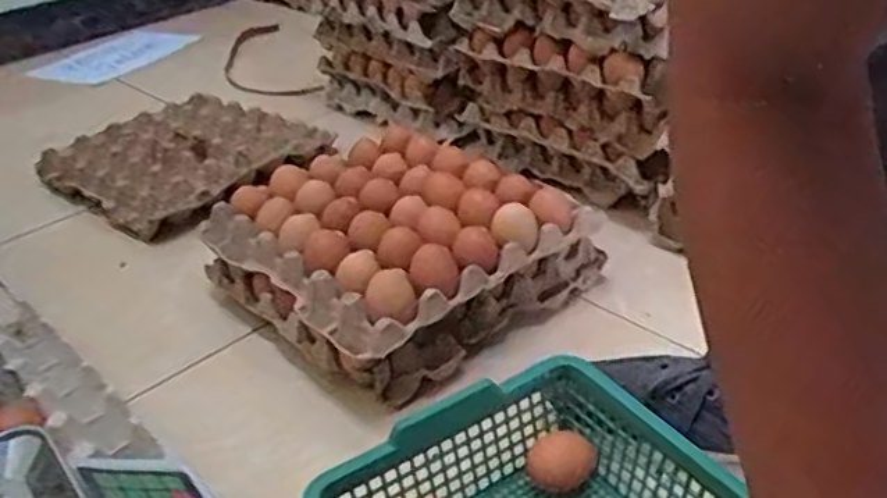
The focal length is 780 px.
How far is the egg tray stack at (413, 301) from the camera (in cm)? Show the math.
Edges: (203, 229), (605, 260)
Physical size ≈ 40.6 cm
Size in pixels = √((605 − 203)² + (260 − 229)²) = 403 px
Distance from the camera = focal length × physical size / size in pixels = 780 × 40.6 / 403 = 78.6 cm
